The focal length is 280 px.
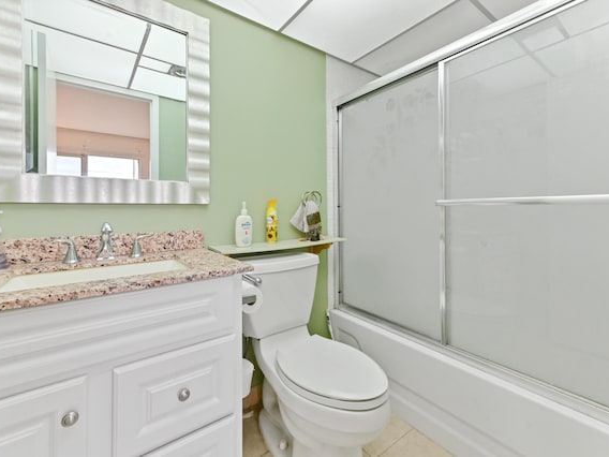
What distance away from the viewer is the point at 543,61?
1.08m

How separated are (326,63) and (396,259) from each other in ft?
4.29

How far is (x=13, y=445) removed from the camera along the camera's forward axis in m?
0.60

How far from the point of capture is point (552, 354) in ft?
3.55

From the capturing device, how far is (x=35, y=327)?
2.03 feet

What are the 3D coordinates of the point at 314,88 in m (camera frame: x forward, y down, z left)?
(1.78, -0.88, -0.06)

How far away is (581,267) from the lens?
1.02 meters

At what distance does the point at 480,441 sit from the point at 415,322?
52 cm

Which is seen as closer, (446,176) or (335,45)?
(446,176)

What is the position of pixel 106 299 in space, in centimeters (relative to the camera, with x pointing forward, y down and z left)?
(70, 18, 50)

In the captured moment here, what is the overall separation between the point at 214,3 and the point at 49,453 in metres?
1.77

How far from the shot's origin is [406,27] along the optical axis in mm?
1530

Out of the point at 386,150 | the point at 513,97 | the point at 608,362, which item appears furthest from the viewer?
the point at 386,150

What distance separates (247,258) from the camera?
4.65 ft

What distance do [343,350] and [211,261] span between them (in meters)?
0.73

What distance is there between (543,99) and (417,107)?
52 centimetres

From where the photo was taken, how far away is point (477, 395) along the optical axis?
117 centimetres

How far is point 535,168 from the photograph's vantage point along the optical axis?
111cm

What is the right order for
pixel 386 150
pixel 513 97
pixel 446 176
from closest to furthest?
pixel 513 97 < pixel 446 176 < pixel 386 150

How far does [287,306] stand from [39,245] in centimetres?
101

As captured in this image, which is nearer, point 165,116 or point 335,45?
point 165,116

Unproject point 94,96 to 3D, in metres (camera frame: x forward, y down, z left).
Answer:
(1.11, -0.53, 0.84)

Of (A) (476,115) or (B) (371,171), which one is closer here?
(A) (476,115)
